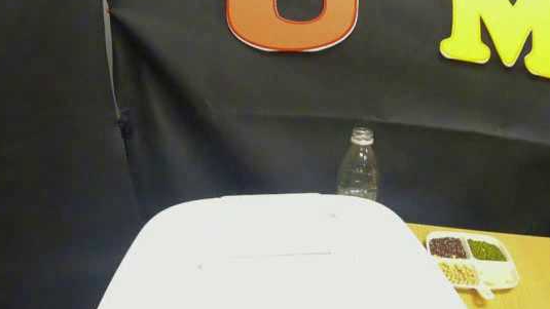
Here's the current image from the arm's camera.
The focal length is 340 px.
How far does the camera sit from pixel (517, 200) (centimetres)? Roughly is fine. The distance between the lens and pixel (517, 200) is 58cm.
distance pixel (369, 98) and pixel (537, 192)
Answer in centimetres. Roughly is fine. The straight-line distance between pixel (369, 98) and pixel (537, 192) is 45cm.
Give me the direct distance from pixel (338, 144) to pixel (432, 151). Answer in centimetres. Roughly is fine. The actual distance between pixel (338, 144) and pixel (432, 151) is close to 19cm.
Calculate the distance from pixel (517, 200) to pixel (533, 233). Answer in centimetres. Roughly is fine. The segment joining pixel (517, 200) and pixel (533, 233) has a length of 12cm.
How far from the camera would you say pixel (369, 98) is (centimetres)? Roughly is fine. Measured from the camera, pixel (369, 98) is 62cm away.
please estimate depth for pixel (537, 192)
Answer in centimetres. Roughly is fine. The camera is separated from pixel (537, 192) by 56cm.
